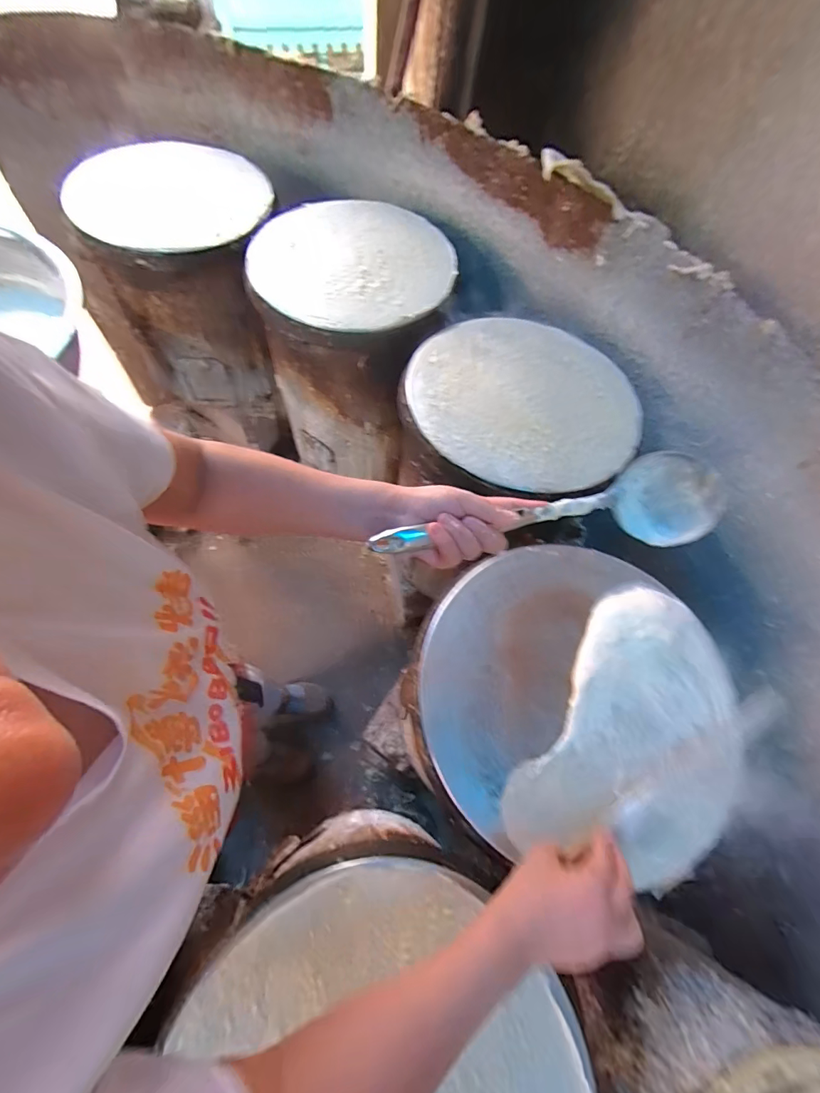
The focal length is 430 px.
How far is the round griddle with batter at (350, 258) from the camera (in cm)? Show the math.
Edges: (244, 266), (458, 266)
Actual span ~ 39.8 cm
Span in pixels = 458 - 244 = 214 px
Depth = focal length * actual span / span in pixels = 430 * 39.8 / 214 = 80.0 cm
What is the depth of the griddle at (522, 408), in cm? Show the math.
Edges: (401, 410), (643, 411)
Actual span ~ 39.1 cm
Span in pixels = sqrt((643 - 401)**2 + (411 - 410)**2) = 242 px
Depth = focal length * actual span / span in pixels = 430 * 39.1 / 242 = 69.5 cm
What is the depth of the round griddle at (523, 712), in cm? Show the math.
Edges: (635, 567), (635, 889)
Actual span ~ 37.7 cm
Span in pixels = 889 - 567 = 322 px
Depth = focal length * actual span / span in pixels = 430 * 37.7 / 322 = 50.3 cm
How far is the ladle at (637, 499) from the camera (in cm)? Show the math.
Edges: (372, 536), (715, 527)
Actual span ~ 33.5 cm
Span in pixels = sqrt((715 - 372)**2 + (536 - 527)**2) = 343 px
Depth = focal length * actual span / span in pixels = 430 * 33.5 / 343 = 42.0 cm
